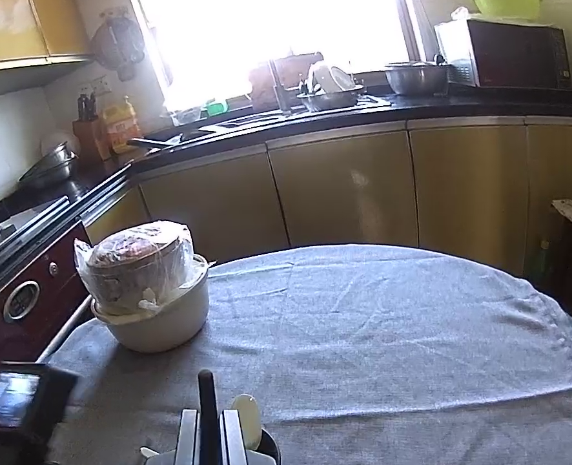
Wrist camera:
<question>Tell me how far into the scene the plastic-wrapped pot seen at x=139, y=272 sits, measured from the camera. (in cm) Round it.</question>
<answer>48 cm.</answer>
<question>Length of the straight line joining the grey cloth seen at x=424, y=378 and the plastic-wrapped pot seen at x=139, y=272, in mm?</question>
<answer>372 mm.</answer>
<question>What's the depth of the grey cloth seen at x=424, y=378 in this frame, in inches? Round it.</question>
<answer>16 in.</answer>
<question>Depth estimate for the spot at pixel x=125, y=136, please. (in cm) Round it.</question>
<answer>164 cm.</answer>
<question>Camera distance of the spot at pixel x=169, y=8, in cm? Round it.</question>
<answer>156 cm.</answer>
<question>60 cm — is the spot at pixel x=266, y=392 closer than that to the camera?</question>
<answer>Yes.</answer>
